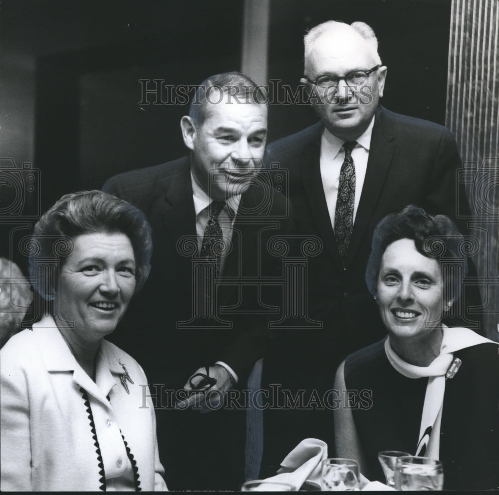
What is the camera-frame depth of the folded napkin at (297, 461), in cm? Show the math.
Opposite edges: (267, 478), (320, 478)
True span across the line of sight: about 29.8 cm
Span in the image = 320 - 267 = 53 px
Focal length: about 650 px
Distance from the camera = focal length * true span / span in the image = 650 * 29.8 / 53 = 365.5 cm
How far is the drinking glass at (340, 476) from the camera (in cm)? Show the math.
Opposite edges: (320, 474), (360, 474)
True span across the line of sight: about 22.0 cm
Span in the image = 360 - 320 = 40 px
Distance from the camera = focal length * true span / span in the image = 650 * 22.0 / 40 = 357.5 cm
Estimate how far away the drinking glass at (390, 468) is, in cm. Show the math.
Opposite edges: (393, 450), (393, 487)
True span across the line of sight: about 20.7 cm
Span in the image = 487 - 450 = 37 px
Distance from the camera = focal length * true span / span in the image = 650 * 20.7 / 37 = 363.6 cm
